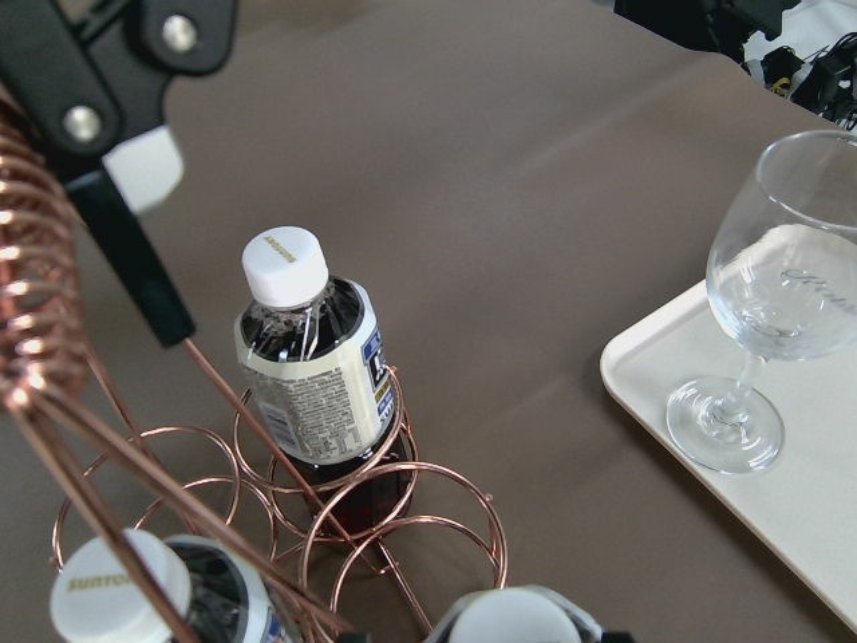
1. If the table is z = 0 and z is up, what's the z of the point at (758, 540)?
0.0 cm.
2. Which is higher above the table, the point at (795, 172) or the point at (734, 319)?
The point at (795, 172).
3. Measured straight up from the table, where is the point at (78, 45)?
33.5 cm.
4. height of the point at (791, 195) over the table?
18.0 cm.
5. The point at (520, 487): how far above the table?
0.0 cm.
